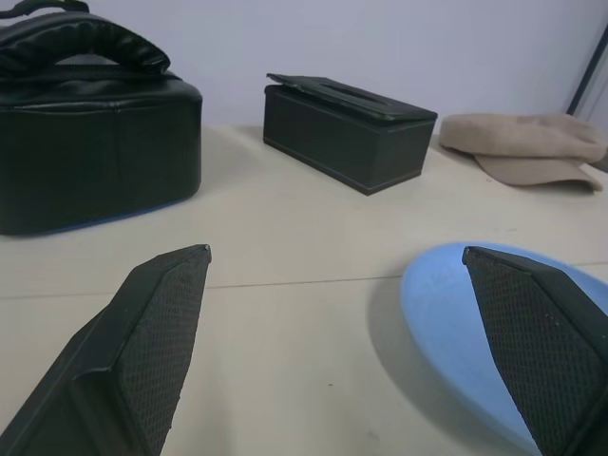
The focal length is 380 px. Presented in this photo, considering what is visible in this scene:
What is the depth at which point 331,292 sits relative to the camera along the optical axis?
0.893ft

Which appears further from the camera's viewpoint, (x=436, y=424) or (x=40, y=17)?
(x=40, y=17)

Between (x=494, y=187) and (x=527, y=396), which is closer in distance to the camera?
(x=527, y=396)

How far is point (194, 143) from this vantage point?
1.185 ft

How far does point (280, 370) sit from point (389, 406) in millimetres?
61

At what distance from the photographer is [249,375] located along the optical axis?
0.671 feet

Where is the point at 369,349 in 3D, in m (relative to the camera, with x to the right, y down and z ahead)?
(0.039, 0.074, 0.230)

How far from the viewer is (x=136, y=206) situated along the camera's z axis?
343mm

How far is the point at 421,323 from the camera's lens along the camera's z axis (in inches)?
9.21

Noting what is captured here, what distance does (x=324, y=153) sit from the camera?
1.537ft

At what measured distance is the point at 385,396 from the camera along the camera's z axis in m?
0.202

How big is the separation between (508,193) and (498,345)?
0.466 meters

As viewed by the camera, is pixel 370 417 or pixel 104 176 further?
pixel 104 176

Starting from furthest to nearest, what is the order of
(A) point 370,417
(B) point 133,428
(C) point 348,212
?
(C) point 348,212
(A) point 370,417
(B) point 133,428

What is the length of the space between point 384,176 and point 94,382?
0.415m

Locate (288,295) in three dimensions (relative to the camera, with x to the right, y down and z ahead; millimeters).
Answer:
(-12, 47, 264)

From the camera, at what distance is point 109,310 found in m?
0.066

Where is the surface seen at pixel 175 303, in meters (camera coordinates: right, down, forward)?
(-0.026, 0.015, 0.076)

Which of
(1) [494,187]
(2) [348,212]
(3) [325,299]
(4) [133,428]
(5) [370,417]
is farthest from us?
(1) [494,187]

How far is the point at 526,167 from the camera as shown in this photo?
20.24 inches

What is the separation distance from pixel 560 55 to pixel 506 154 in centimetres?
45.0

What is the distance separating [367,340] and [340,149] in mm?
267

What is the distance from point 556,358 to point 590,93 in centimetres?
102.8
